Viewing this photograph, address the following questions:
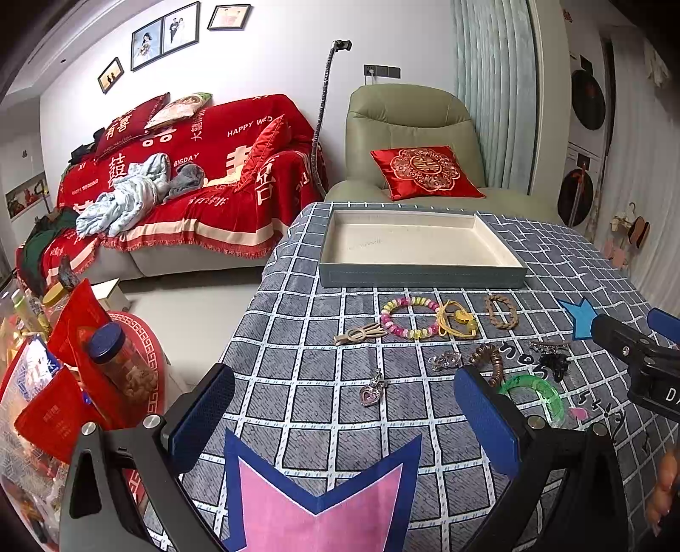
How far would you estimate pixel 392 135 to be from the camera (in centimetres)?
116.9

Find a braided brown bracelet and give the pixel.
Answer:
(502, 312)

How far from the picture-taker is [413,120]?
1.158m

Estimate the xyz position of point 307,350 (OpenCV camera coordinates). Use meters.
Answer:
(-0.035, 0.060, 0.254)

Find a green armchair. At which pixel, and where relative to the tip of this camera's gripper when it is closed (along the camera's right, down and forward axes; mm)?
(407,140), offset (333, -807, 1037)

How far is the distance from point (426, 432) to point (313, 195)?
3.023 feet

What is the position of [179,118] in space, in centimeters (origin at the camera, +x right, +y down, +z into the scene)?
(-103.9, -109.4, 116.0)

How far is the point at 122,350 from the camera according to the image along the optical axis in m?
0.325

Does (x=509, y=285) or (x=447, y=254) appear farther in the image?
(x=447, y=254)

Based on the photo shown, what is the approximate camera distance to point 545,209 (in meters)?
0.829

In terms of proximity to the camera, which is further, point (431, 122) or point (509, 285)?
point (431, 122)

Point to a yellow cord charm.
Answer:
(458, 323)

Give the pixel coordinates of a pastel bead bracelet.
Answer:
[410, 317]

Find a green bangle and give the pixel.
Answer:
(537, 395)

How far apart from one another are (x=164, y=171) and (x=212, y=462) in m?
1.672

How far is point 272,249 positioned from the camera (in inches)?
39.65

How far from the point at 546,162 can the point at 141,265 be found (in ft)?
7.330

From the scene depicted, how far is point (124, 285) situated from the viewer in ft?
4.279

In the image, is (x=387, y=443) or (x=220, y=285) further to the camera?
(x=220, y=285)

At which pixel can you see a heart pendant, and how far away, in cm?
(372, 390), 20.9 cm

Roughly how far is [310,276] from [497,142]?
55.85 inches

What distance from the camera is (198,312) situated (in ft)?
3.693

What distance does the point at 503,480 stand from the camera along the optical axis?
0.131 m
